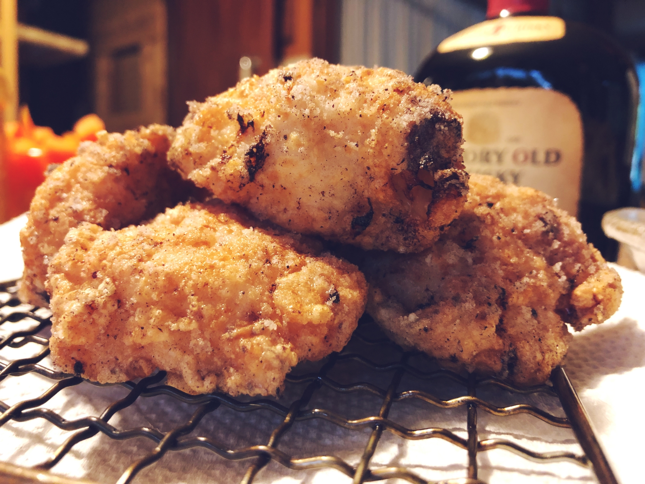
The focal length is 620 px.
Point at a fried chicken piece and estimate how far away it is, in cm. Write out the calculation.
Position in the image: (200, 302)
Endpoints: (53, 300), (365, 300)
Apparent size = 365 − 53 = 312 px
Physical size ≈ 6.1 cm
Distance = focal length × physical size ÷ apparent size = 620 × 6.1 ÷ 312 = 12.1 cm
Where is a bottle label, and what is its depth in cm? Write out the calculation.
Position in the image: (525, 138)
Endpoints: (452, 93), (580, 175)
Apparent size = √((580 − 452)² + (175 − 93)²) = 152 px
Physical size ≈ 6.1 cm
Distance = focal length × physical size ÷ apparent size = 620 × 6.1 ÷ 152 = 24.9 cm
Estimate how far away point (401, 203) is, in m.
0.135
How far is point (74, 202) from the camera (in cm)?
14.8
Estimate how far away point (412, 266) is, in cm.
14.2
